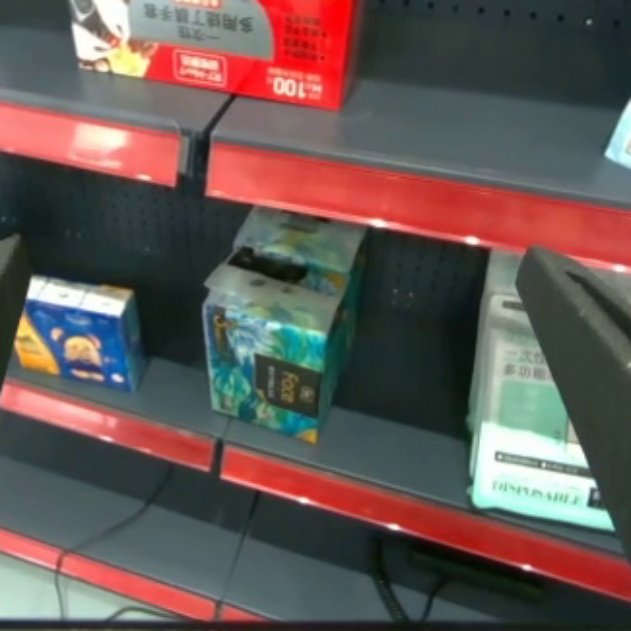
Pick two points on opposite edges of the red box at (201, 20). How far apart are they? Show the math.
Physical span ≈ 22.9 cm
Opposite edges: (74, 20), (358, 20)
Apparent span = 358 - 74 = 284 px
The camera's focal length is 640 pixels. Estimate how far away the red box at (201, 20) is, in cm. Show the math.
Distance = focal length × physical span / apparent span = 640 × 22.9 / 284 = 51.6 cm
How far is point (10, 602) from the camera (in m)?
1.011
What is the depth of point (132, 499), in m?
1.012
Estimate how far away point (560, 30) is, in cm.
60.0
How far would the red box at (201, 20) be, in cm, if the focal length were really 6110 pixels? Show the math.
Distance = focal length × physical span / apparent span = 6110 × 22.9 / 284 = 492.7 cm
